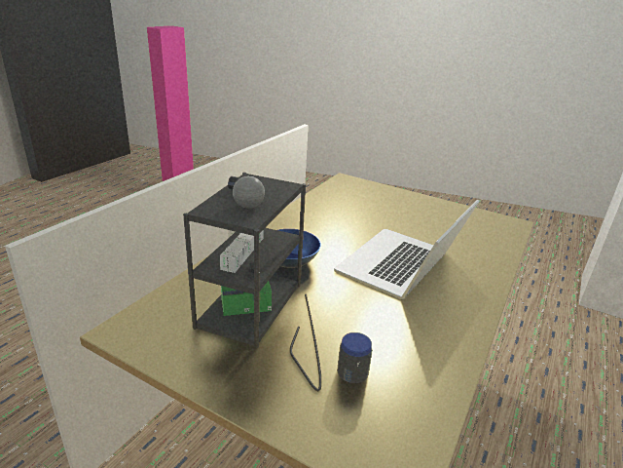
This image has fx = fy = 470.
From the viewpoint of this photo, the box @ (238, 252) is 112.5 cm away.
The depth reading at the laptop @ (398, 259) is 152.2 cm.
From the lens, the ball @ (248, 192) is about 103.6 cm away.
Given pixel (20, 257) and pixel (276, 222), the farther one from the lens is pixel (276, 222).
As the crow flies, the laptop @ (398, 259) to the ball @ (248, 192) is 66.8 cm.
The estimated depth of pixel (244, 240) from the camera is 117.7 cm.
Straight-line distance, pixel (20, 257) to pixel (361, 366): 86.8 cm.
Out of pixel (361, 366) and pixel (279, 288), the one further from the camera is pixel (279, 288).
